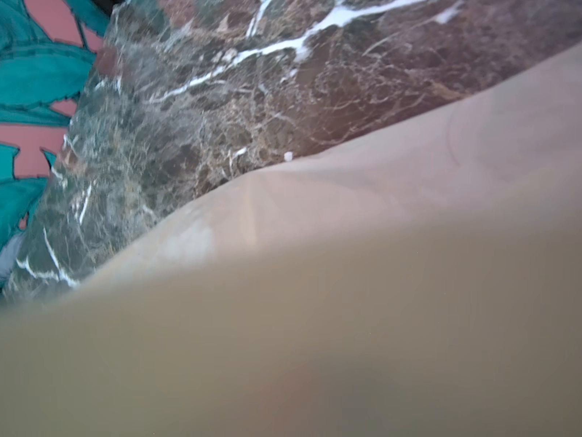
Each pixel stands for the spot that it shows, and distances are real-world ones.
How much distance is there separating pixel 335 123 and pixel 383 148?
30 mm

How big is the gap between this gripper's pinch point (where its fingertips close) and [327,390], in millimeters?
32

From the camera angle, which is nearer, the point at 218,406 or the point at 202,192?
the point at 218,406

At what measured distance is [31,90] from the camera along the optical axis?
1.017 ft

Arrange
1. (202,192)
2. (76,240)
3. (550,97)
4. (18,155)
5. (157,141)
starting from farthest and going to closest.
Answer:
(18,155), (76,240), (157,141), (202,192), (550,97)

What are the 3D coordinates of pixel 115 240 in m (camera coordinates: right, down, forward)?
(-0.155, 0.018, 0.202)

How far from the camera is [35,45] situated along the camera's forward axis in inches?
12.08

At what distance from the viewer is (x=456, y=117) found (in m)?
0.11

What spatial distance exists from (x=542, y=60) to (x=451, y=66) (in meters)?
0.03

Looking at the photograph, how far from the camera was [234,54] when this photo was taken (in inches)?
7.51

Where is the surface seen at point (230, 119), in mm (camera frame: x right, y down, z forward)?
(-45, -66, 175)

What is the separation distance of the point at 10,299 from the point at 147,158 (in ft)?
0.88

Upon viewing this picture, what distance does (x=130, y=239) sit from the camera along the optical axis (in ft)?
0.63

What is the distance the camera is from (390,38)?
13.7 cm

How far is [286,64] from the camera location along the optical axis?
16.4 cm

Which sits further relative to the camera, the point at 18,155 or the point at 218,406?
the point at 18,155

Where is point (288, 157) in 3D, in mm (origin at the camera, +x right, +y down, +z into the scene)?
(-2, -33, 146)

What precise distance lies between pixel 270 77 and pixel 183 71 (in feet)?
0.34

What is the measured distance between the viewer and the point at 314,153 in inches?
5.47

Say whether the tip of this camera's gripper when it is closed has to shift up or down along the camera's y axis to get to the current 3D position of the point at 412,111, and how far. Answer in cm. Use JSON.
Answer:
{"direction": "up", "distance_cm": 10.0}

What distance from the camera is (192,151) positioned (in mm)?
185

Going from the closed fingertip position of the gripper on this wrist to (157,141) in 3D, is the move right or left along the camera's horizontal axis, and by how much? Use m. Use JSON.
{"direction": "left", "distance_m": 0.111}

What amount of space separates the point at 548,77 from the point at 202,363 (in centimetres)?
20.0

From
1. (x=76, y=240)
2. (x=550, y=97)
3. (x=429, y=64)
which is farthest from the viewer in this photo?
(x=76, y=240)

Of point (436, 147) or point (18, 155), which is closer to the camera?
point (436, 147)

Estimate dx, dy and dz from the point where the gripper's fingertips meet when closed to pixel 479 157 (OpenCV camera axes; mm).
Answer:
(84, -76, 13)

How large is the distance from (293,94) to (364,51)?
4.4cm
